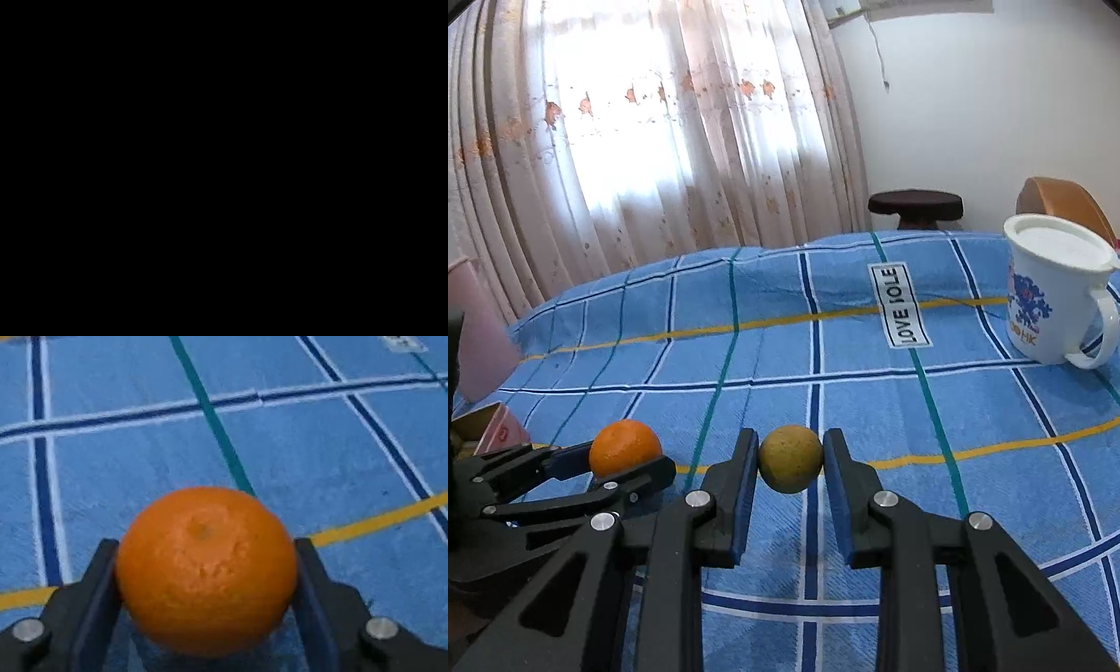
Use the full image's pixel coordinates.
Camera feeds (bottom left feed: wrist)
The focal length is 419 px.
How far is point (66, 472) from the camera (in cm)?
16.1
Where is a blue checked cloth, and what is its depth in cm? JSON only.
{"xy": [115, 366], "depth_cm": 20.9}
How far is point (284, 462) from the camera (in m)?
0.175
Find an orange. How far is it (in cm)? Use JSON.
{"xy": [208, 571], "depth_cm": 9.3}
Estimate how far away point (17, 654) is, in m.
0.067
